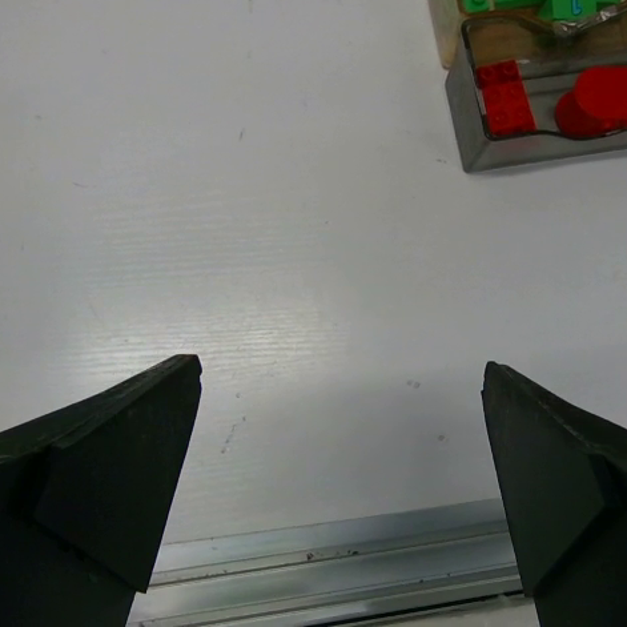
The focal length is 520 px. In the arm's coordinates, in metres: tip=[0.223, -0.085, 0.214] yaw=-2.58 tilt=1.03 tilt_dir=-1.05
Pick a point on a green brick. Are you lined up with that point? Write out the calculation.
Green brick: pixel (565, 7)
Spot straight below the gripper: (326, 381)
Offset right in the picture ~ 0.159 m
Offset up in the picture ~ 0.258 m
Picture right, in the arm's axes = (cos(yaw), sin(yaw)) = (cos(-2.58), sin(-2.58)) = (-0.846, -0.533)
Picture up, in the arm's axes = (-sin(yaw), cos(yaw)) = (0.533, -0.846)
Move = offset right * picture right + offset up * picture up = 0.159 * (-0.846, -0.533) + 0.258 * (0.533, -0.846) = (0.003, -0.303) m
Target = tip + move = (0.223, -0.085) + (0.003, -0.303) = (0.226, -0.388) m
Length of the move = sqrt(0.003**2 + (-0.303)**2) = 0.303 m
Lined up (within 0.02 m)? 0.303 >= 0.02, so no
